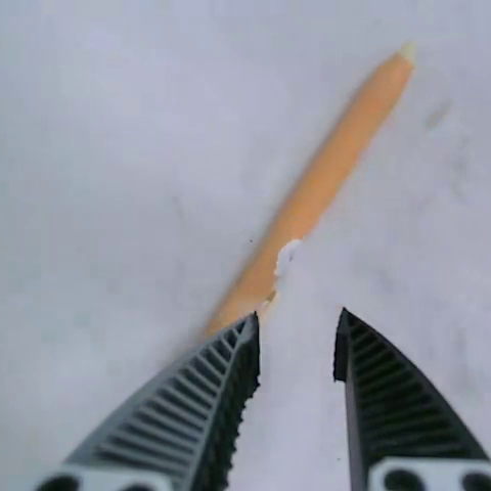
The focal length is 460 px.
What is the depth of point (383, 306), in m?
0.154
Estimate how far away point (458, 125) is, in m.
0.143
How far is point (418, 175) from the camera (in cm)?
14.6
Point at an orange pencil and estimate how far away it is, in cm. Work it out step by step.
Pixel: (253, 292)
Edges: (299, 182), (330, 201)
Size in pixels = √((330 - 299)² + (201 - 182)²) = 36 px
True size ≈ 1.2 cm
Distance from the camera = focal length × true size / size in pixels = 460 × 1.2 / 36 = 15.3 cm
